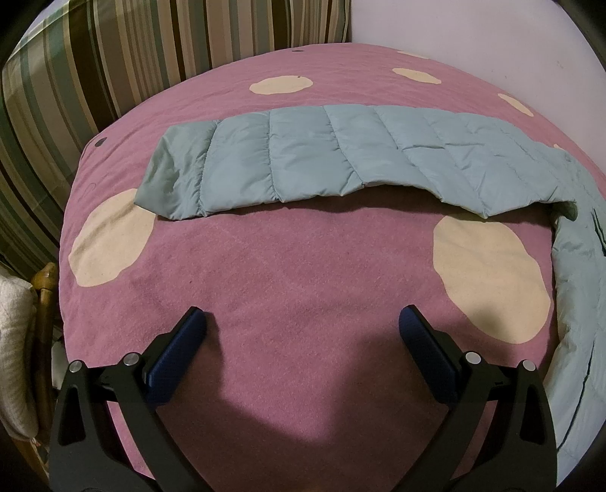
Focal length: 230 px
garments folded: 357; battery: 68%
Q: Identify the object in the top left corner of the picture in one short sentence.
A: It is a piece of striped fabric, like a curtain.
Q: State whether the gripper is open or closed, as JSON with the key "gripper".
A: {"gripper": "open"}
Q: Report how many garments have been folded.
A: 357 garments
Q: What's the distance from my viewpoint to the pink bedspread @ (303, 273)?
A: about 4.5 inches
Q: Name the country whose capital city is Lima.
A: Peru
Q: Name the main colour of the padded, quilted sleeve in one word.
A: Grey
